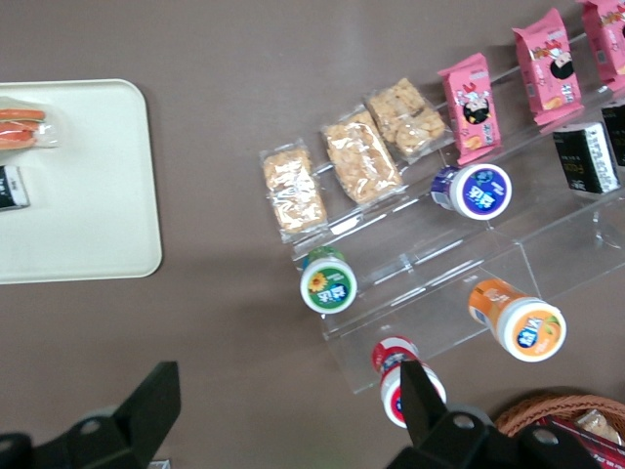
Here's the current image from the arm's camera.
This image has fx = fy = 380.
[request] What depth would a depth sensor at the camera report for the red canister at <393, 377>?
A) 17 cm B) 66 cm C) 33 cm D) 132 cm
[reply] C
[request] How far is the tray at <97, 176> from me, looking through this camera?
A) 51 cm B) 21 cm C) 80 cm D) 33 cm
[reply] A
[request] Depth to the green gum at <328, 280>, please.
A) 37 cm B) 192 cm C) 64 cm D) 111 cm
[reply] A
